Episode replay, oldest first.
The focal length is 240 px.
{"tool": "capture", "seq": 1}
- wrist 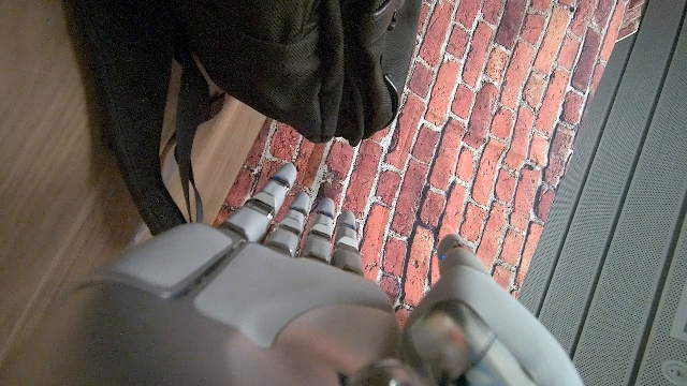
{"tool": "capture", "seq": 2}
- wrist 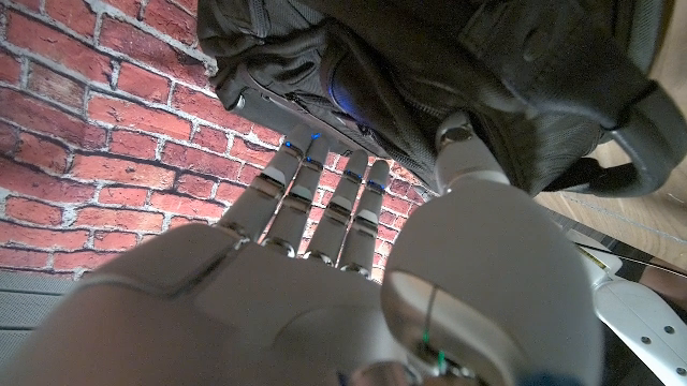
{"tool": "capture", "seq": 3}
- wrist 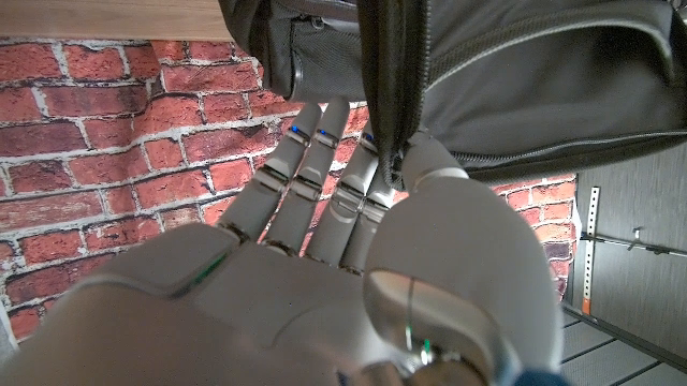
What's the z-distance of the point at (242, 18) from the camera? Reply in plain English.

22.4cm from the camera.

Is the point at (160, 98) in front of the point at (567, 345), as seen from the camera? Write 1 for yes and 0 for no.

1

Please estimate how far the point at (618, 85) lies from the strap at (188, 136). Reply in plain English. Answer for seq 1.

Approximately 222.4cm.

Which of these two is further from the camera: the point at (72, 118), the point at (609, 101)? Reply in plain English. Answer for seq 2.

the point at (72, 118)

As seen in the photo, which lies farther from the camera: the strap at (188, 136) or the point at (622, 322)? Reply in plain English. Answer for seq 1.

The point at (622, 322) is more distant.

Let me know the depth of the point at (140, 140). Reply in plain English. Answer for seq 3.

Depth: 51.8cm.

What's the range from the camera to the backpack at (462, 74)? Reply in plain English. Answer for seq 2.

Somewhere near 11.1cm.

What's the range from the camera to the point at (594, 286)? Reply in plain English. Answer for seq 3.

Approximately 172.9cm.

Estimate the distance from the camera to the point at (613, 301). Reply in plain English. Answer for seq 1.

Depth: 108.2cm.

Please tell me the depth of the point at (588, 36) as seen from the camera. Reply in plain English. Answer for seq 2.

That's 11.1cm.

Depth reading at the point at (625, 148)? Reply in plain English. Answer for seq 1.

Looks like 127.9cm.

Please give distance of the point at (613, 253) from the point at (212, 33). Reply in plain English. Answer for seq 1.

Straight line: 172.1cm.

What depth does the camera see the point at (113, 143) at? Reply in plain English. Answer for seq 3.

That's 54.6cm.

